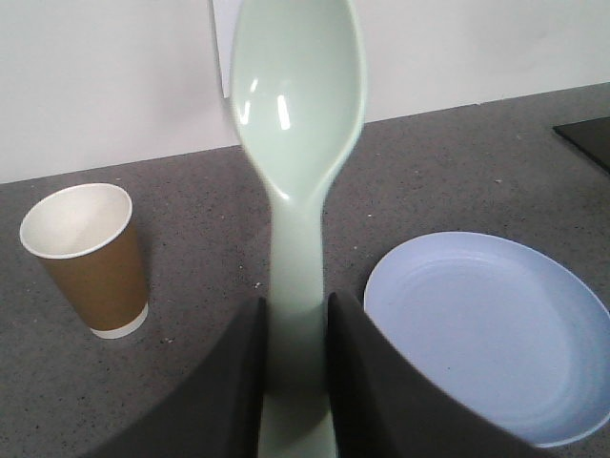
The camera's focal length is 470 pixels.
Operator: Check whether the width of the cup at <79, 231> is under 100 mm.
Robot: yes
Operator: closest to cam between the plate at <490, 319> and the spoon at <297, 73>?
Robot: The spoon is nearer the lens.
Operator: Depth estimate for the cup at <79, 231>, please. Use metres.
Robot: Close to 0.440 m.
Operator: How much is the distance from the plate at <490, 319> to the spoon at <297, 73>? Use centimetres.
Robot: The distance is about 39.0 cm.
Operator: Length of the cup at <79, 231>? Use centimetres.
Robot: Around 13.9 cm, longest side.
